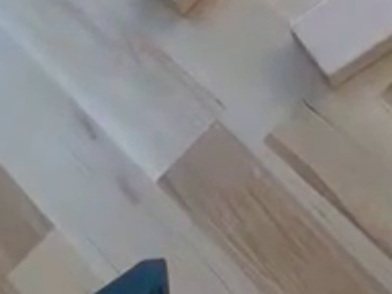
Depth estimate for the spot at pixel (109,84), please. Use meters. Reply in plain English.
Measured from the camera, the spot at pixel (109,84) is 0.306 meters away.
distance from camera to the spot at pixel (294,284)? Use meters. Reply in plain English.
The camera is separated from the spot at pixel (294,284) by 0.257 meters.
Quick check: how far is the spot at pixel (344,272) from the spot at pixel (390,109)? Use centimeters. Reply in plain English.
Measured in 3D, the distance from the spot at pixel (344,272) to the spot at pixel (390,109) is 7.0 centimeters.
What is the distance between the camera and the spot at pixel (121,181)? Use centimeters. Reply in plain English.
The spot at pixel (121,181) appears at a camera distance of 29.1 centimeters.
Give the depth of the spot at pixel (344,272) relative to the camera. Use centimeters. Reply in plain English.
The range from the camera to the spot at pixel (344,272) is 25.4 centimeters.
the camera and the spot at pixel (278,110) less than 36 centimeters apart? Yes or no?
yes
